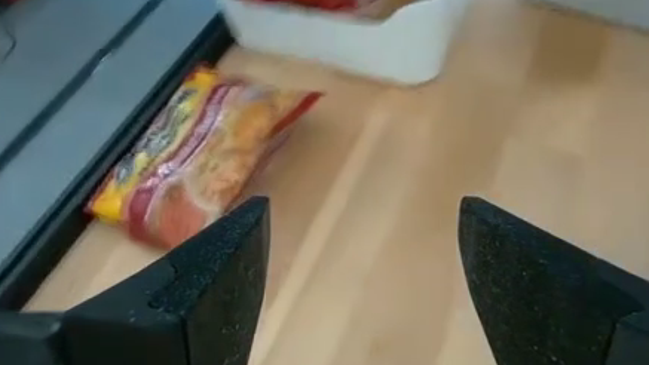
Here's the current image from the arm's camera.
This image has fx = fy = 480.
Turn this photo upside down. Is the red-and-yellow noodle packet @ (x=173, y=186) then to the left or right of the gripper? Right
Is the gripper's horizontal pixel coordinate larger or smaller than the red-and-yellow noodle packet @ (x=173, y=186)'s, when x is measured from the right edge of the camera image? Smaller
